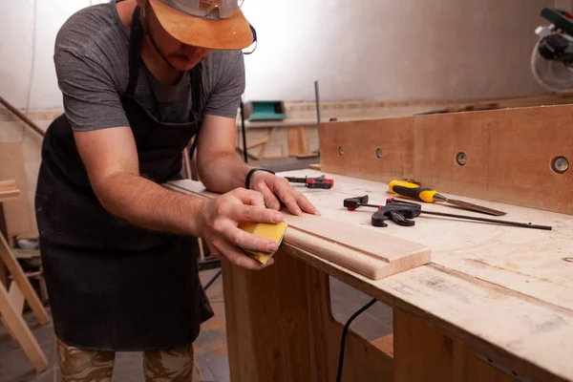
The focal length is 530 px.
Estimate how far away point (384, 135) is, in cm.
156.9
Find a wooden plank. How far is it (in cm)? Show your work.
Position in the image: (340, 242)
Edge pixels: (166, 184), (426, 263)
Span in pixels = sqrt((426 - 166)**2 + (263 - 184)**2) = 272 px
Physical span ~ 48.6 cm
Distance = focal length * physical span / span in pixels = 530 * 48.6 / 272 = 94.7 cm
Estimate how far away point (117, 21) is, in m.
1.480
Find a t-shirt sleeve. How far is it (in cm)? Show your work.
Position in the image: (88, 92)
Edge pixels: (62, 49), (109, 126)
Span in pixels = sqrt((109 - 62)**2 + (126 - 49)**2) = 90 px
Physical span ~ 23.3 cm
Distance = focal length * physical span / span in pixels = 530 * 23.3 / 90 = 137.2 cm
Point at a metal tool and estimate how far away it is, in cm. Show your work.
Position in the image: (414, 210)
Edge pixels: (344, 204), (550, 227)
Span in pixels = sqrt((550 - 344)**2 + (227 - 204)**2) = 207 px
Physical span ~ 45.3 cm
Distance = focal length * physical span / span in pixels = 530 * 45.3 / 207 = 116.0 cm
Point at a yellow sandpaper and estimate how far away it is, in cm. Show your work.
Position in the image: (265, 234)
Edge pixels: (249, 255), (281, 222)
Span in pixels = sqrt((281 - 249)**2 + (255 - 222)**2) = 46 px
Physical span ~ 8.9 cm
Distance = focal length * physical span / span in pixels = 530 * 8.9 / 46 = 102.5 cm
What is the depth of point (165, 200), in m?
1.214
